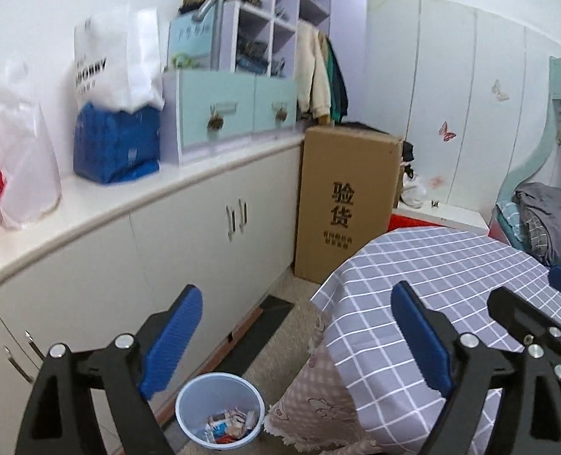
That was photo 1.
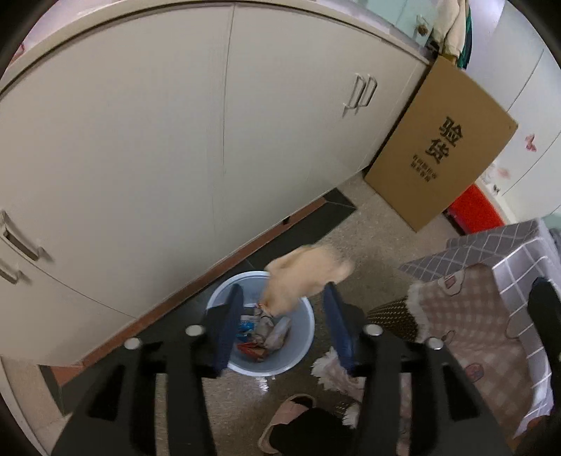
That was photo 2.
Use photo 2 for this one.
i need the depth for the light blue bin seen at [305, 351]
42.3 cm.
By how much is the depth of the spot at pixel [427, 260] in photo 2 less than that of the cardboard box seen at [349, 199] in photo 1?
77.1 cm.
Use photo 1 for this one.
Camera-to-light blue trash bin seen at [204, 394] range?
67.9 cm.
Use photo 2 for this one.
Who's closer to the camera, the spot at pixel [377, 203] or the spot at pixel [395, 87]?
The spot at pixel [395, 87].
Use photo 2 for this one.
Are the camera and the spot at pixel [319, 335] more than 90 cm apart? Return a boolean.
False
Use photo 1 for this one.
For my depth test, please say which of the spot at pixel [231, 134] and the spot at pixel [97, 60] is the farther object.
The spot at pixel [231, 134].
